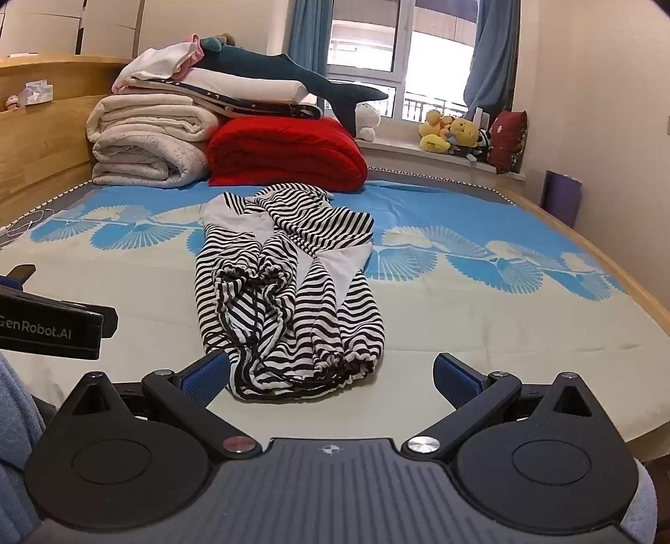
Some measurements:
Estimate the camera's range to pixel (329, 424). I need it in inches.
12.1 in
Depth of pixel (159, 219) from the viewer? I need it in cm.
75.3 cm
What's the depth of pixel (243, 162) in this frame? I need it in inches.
41.1 in
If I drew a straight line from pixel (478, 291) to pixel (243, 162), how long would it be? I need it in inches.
34.9 in
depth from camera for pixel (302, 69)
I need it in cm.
107.1 cm
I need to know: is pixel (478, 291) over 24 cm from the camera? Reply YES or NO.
YES
